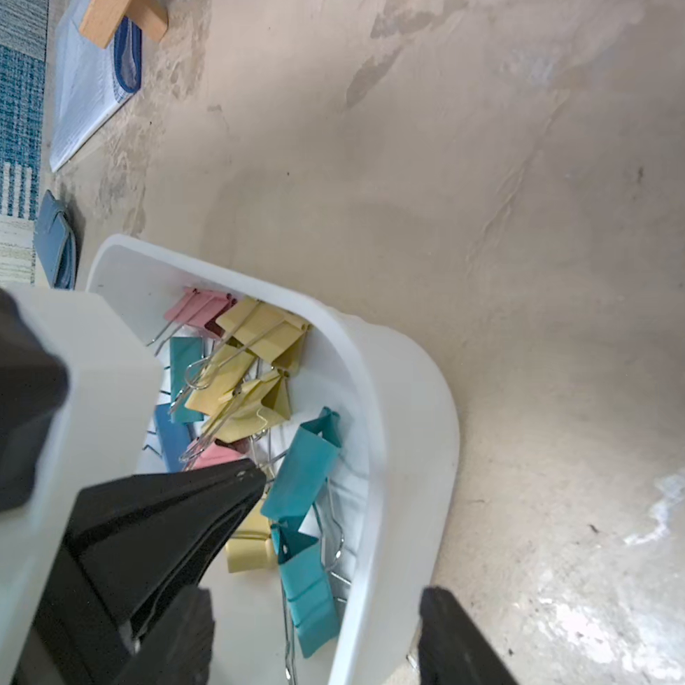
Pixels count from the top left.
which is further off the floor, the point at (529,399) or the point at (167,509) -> the point at (167,509)
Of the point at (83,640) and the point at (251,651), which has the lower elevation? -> the point at (251,651)
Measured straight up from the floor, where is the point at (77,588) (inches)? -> approx. 5.0 in
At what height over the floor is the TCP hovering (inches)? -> approx. 3.9 in
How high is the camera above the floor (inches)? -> approx. 6.5 in
